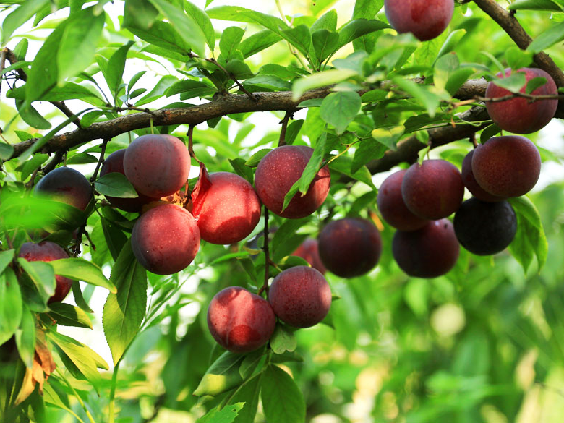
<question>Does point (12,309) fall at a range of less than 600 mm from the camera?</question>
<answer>Yes.</answer>
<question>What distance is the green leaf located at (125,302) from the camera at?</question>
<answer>621 mm.</answer>
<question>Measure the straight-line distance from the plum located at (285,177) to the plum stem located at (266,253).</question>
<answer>98 mm.</answer>
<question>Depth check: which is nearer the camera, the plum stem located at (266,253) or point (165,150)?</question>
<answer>Point (165,150).</answer>
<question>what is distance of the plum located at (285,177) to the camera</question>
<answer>605 mm.</answer>
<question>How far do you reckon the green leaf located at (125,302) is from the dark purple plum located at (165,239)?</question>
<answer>67 mm.</answer>
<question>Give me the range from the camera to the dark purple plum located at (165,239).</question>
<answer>581 mm.</answer>
